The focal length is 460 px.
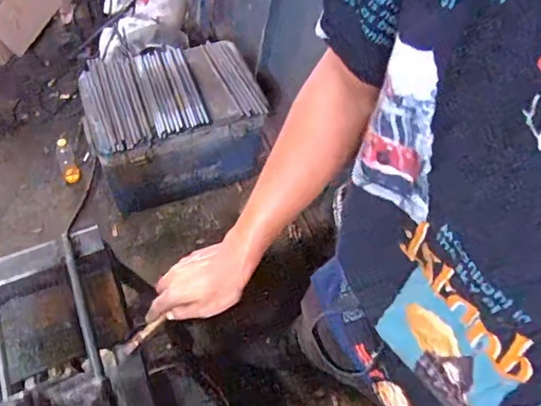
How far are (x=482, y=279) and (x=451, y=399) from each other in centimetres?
14.0

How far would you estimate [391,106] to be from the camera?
1.015 ft

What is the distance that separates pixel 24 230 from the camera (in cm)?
146.6

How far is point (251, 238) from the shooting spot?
0.520 metres

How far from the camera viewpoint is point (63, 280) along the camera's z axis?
0.696 meters

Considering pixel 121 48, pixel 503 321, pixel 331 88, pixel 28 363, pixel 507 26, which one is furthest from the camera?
pixel 121 48

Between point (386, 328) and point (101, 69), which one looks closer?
point (386, 328)

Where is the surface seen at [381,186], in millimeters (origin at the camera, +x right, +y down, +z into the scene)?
(76, -14, 360)

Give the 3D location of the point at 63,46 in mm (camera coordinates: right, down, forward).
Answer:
(-902, -679, 1826)

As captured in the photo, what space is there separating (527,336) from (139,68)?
4.004ft

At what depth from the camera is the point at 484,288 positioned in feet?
0.986

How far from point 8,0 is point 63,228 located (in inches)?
41.29

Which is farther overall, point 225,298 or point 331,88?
point 225,298

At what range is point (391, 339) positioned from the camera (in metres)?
0.419

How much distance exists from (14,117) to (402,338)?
1.732m

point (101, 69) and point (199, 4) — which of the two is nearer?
point (101, 69)

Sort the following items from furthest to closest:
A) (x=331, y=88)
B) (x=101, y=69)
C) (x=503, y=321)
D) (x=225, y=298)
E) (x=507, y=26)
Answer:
1. (x=101, y=69)
2. (x=225, y=298)
3. (x=331, y=88)
4. (x=503, y=321)
5. (x=507, y=26)

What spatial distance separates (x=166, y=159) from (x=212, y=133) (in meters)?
0.212

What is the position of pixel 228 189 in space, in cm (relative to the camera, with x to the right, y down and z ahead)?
(-15.8, -5.0, 159.3)

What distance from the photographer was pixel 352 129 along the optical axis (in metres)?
0.482

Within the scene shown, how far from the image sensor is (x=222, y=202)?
1.588m

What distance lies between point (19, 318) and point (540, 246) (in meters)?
0.684

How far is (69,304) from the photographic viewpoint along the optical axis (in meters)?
0.704
